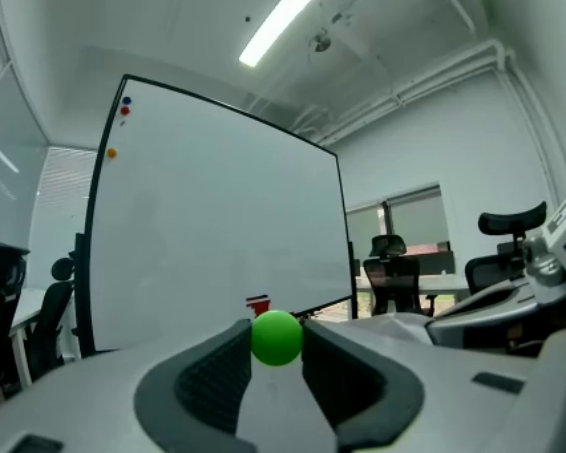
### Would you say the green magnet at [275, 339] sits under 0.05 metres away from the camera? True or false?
false

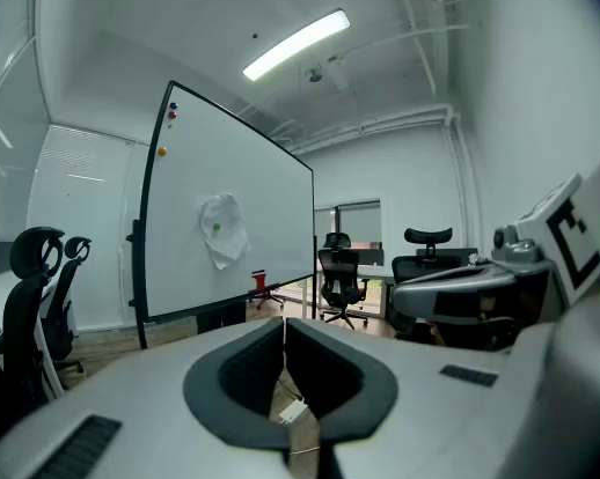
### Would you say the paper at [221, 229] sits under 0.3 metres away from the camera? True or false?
false

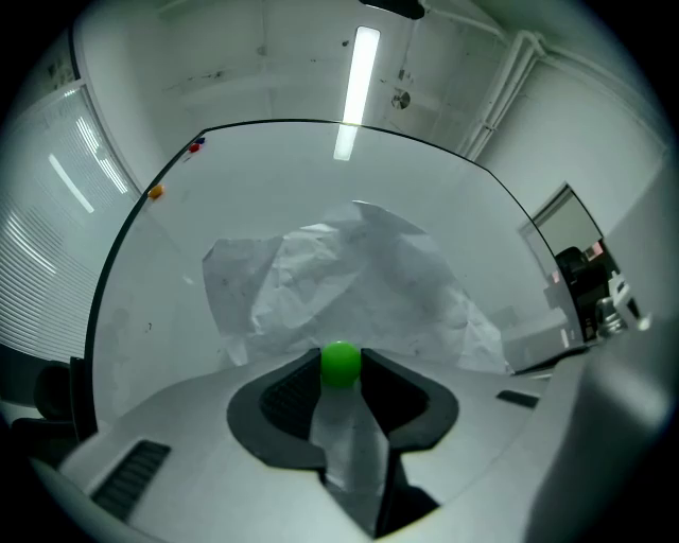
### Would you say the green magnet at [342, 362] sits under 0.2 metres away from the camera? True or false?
true

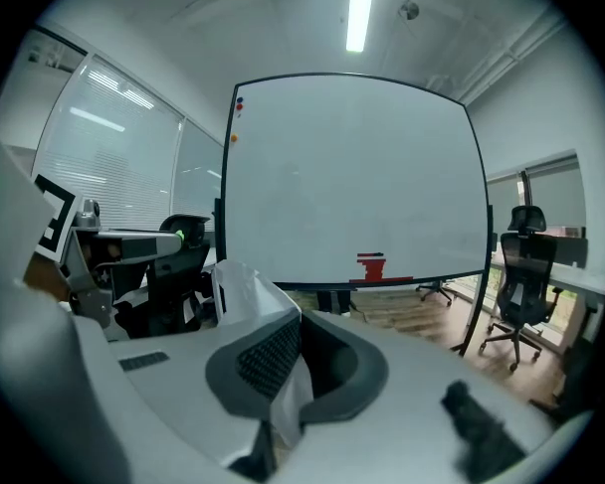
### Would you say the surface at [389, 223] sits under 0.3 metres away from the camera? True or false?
false

